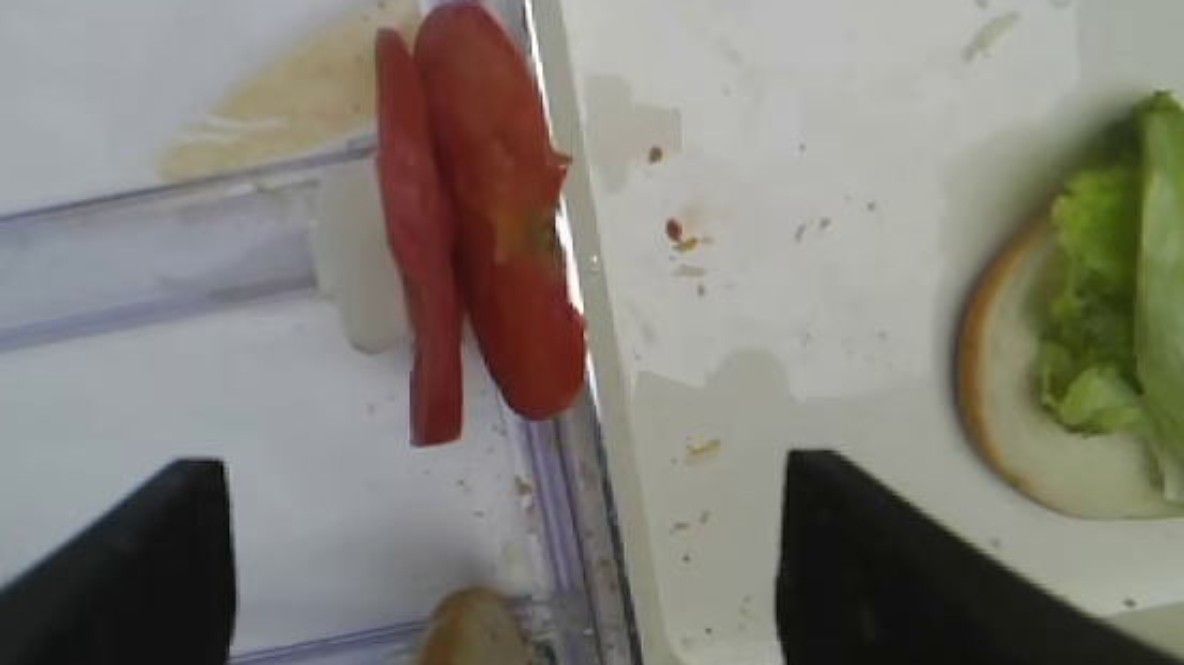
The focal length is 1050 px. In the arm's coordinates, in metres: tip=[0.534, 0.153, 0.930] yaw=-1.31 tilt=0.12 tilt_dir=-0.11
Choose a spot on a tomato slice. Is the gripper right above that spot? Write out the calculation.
Tomato slice: at (419, 217)
Spot straight below the gripper: (478, 290)
Offset right in the picture ≈ -0.012 m
Offset up in the picture ≈ 0.017 m
Picture right, in the arm's axes = (cos(yaw), sin(yaw)) = (cos(-1.31), sin(-1.31)) = (0.258, -0.966)
Picture up, in the arm's axes = (-sin(yaw), cos(yaw)) = (0.966, 0.258)
Move = offset right × picture right + offset up × picture up = -0.012 × (0.258, -0.966) + 0.017 × (0.966, 0.258) = (0.013, 0.016) m
New position = tip + move = (0.534, 0.153) + (0.013, 0.016) = (0.547, 0.169) m
Distance to move = √(0.013² + 0.016²) = 0.021 m
Lined up (within 0.02 m)? 0.021 ≥ 0.02, so no
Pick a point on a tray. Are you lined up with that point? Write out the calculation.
Tray: at (829, 52)
Spot straight below the gripper: (478, 290)
Offset right in the picture ≈ 0.085 m
Offset up in the picture ≈ 0.047 m
Picture right, in the arm's axes = (cos(yaw), sin(yaw)) = (cos(-1.31), sin(-1.31)) = (0.258, -0.966)
Picture up, in the arm's axes = (-sin(yaw), cos(yaw)) = (0.966, 0.258)
Move = offset right × picture right + offset up × picture up = 0.085 × (0.258, -0.966) + 0.047 × (0.966, 0.258) = (0.067, -0.070) m
New position = tip + move = (0.534, 0.153) + (0.067, -0.070) = (0.601, 0.083) m
Distance to move = √(0.067² + (-0.070)²) = 0.097 m
Lined up (within 0.02 m)? 0.097 ≥ 0.02, so no
